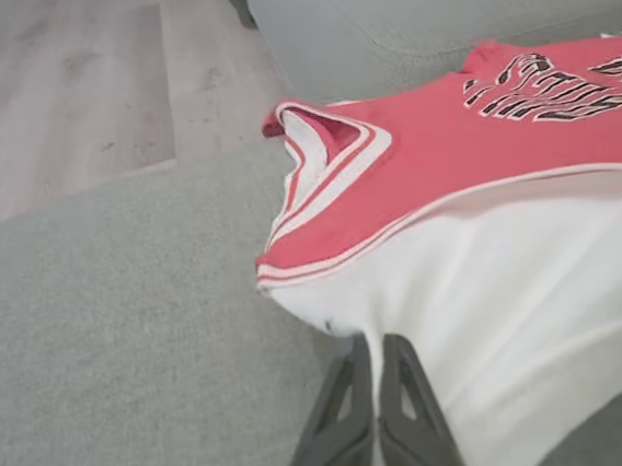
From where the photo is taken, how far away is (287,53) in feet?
3.095

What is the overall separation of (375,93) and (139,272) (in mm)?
358

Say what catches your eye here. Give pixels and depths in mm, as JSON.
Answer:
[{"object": "white sleeve", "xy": [551, 301], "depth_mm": 134}]

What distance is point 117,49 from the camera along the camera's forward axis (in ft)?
5.920

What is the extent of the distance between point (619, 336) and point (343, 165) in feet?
0.504

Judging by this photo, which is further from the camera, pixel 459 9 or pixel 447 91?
pixel 459 9

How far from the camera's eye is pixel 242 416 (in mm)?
184

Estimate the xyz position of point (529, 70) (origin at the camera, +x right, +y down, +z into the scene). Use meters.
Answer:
(0.129, -0.096, 0.319)

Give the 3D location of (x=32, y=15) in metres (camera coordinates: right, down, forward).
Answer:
(-1.095, -0.850, 2.370)

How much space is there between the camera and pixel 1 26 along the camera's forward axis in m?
2.317

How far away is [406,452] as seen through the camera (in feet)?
0.235

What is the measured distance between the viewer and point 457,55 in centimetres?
50.5

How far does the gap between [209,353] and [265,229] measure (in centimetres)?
7.8

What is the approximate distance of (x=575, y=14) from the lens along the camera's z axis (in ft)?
1.676

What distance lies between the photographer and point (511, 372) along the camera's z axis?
11.9 centimetres

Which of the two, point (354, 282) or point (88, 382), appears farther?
point (88, 382)

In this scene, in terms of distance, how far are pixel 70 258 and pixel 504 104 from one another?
0.244 metres

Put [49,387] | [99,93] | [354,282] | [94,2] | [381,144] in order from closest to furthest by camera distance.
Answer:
1. [354,282]
2. [49,387]
3. [381,144]
4. [99,93]
5. [94,2]
